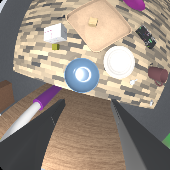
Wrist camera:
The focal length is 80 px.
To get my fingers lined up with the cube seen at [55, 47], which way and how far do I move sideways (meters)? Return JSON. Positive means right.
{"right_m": -0.170}
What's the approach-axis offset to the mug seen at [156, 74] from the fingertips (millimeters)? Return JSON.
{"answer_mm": 200}
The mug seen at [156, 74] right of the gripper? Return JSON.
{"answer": true}
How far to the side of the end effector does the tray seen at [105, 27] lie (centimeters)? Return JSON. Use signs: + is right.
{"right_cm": 6.2}
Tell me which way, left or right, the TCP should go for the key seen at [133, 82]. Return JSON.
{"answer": "right"}
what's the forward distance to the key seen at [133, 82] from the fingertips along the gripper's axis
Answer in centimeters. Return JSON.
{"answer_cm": 27.6}
